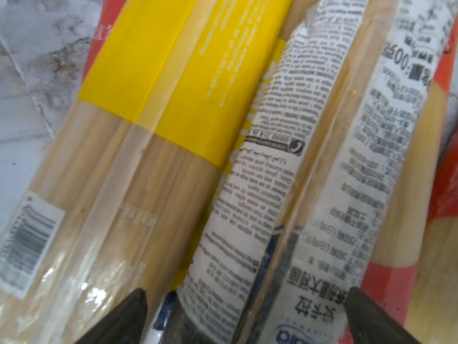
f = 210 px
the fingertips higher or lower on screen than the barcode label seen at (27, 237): lower
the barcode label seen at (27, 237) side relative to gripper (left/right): left
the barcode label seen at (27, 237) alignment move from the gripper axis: 97 millimetres to the left, 24 millimetres up
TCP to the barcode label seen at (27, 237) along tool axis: 12 millimetres
